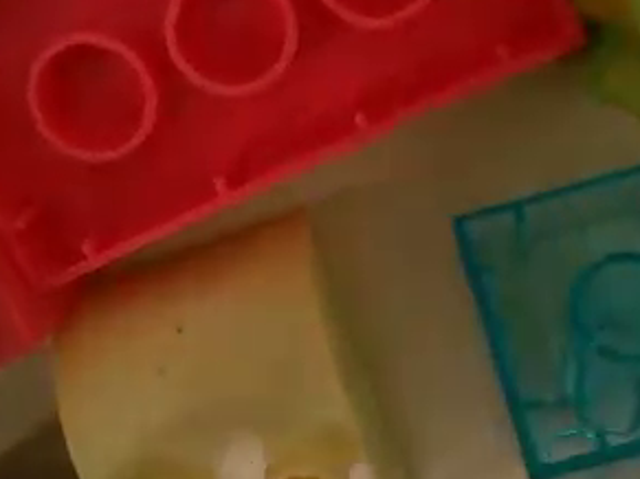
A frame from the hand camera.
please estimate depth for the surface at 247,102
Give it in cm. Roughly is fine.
Approximately 9 centimetres.
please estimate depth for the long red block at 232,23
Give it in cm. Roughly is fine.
Approximately 9 centimetres.
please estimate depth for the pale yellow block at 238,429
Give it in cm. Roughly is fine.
Approximately 10 centimetres.
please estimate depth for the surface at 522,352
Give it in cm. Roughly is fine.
Approximately 10 centimetres.
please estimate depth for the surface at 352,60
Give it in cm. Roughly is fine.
Approximately 9 centimetres.
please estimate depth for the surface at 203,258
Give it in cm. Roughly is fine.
Approximately 11 centimetres.
